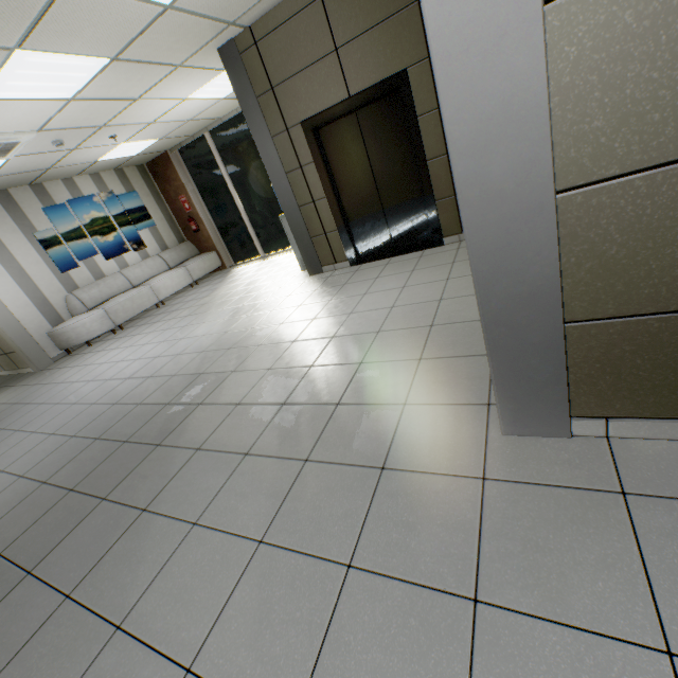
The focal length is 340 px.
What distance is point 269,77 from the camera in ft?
14.7

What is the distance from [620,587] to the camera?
3.54 ft

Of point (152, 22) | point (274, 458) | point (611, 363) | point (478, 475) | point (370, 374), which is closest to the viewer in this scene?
point (611, 363)

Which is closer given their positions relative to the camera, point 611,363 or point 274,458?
point 611,363

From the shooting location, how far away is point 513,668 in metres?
1.01

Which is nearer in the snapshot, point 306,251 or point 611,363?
point 611,363

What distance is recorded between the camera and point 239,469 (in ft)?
7.19

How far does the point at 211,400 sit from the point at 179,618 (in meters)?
1.86

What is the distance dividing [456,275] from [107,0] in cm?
401

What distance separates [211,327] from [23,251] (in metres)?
4.96

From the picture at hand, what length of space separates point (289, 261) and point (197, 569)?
6770 mm

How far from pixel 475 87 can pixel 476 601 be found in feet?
5.54

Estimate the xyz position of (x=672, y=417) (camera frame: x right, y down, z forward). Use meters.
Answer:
(1.36, 0.32, 1.38)

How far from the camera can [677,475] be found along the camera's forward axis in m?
1.30

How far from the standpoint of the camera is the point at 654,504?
1.24 meters

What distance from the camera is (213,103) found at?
6.59m

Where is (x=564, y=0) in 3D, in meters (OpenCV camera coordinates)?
(0.60, -0.90, 0.90)

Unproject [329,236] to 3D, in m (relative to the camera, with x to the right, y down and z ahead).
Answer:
(-0.14, -1.63, 5.39)

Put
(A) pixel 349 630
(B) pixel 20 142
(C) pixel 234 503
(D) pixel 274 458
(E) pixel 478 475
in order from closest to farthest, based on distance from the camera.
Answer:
(A) pixel 349 630 < (E) pixel 478 475 < (C) pixel 234 503 < (D) pixel 274 458 < (B) pixel 20 142

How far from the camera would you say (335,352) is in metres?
3.13

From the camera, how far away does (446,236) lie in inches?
185

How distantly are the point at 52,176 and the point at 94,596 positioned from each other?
28.1 feet

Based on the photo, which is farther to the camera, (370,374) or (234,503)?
(370,374)
